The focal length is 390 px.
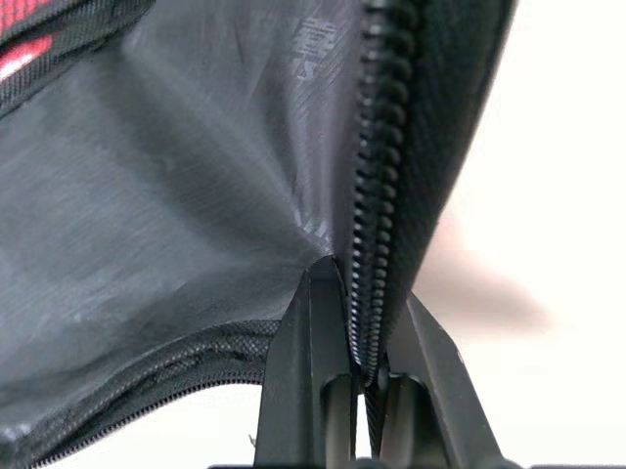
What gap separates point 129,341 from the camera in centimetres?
11.0

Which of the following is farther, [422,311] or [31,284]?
[31,284]

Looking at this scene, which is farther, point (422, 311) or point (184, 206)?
point (184, 206)

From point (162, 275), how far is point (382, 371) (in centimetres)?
7.3

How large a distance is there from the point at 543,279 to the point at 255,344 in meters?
0.080

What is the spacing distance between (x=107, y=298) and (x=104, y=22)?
0.089 m

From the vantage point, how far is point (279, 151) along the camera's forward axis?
0.102 metres

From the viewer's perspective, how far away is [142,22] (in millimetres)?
121

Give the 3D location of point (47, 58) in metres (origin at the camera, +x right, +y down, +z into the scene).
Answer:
(-0.087, -0.059, 0.127)

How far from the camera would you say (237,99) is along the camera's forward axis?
0.108 meters

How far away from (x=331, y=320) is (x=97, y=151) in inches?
3.76

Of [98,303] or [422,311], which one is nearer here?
[422,311]

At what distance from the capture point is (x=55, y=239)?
12.0cm

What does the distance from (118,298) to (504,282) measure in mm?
111

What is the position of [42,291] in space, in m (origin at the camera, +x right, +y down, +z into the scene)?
(-0.084, 0.018, 0.121)

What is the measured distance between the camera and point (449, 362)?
63 millimetres

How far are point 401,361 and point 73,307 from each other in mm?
103

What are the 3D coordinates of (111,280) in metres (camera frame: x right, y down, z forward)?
(-0.059, 0.014, 0.115)

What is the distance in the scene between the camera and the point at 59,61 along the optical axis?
126 mm

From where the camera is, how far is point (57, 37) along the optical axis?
126 millimetres

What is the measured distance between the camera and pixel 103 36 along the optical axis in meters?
0.125
